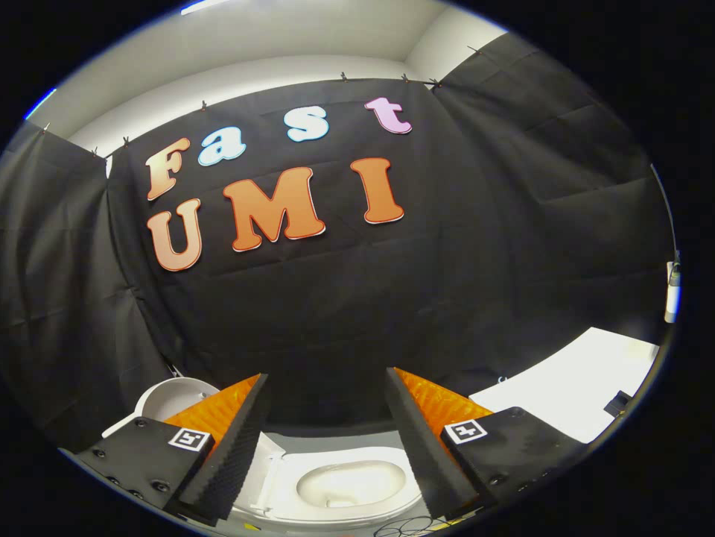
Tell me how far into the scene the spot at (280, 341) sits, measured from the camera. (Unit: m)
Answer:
0.925 m.
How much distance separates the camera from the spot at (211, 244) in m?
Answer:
0.875 m.
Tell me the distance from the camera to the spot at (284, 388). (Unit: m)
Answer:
0.953 m.
